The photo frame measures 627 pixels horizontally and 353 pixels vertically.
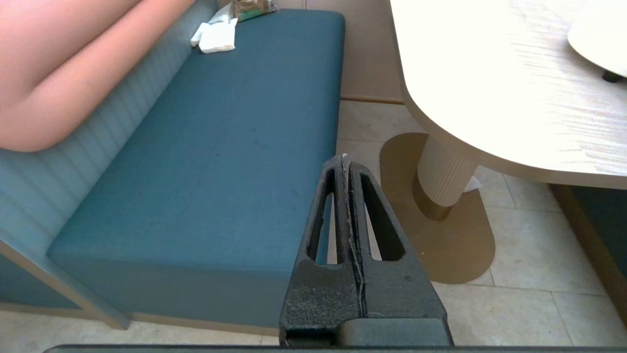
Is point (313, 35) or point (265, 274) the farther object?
point (313, 35)

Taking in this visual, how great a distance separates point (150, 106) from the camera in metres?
0.85

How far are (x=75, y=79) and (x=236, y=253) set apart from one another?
409 millimetres

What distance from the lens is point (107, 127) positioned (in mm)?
685

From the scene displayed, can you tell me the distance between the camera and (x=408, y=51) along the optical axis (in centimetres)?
48.5

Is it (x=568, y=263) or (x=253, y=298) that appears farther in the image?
(x=568, y=263)

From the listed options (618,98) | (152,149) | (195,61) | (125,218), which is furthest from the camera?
(195,61)

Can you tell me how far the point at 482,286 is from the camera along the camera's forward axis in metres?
1.04

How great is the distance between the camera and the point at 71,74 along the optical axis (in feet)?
1.77

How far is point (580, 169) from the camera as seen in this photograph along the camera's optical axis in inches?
12.91

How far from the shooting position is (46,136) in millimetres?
504

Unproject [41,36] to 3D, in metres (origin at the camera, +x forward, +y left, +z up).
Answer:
(0.493, 0.424, 0.225)

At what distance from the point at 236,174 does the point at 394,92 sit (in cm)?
120.5

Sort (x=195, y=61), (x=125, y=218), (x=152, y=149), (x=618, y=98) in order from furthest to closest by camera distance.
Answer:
(x=195, y=61), (x=152, y=149), (x=125, y=218), (x=618, y=98)

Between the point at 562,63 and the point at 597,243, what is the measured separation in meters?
0.91

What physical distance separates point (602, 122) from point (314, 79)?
2.290 ft

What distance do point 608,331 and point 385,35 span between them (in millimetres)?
1325

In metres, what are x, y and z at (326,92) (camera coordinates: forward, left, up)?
(0.905, -0.039, 0.250)

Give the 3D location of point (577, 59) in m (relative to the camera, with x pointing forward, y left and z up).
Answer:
(0.494, -0.415, 0.190)

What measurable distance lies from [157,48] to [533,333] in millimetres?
1371

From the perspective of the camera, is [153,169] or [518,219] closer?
[153,169]

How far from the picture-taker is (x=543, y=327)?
0.96 metres

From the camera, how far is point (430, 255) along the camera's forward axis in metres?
1.05
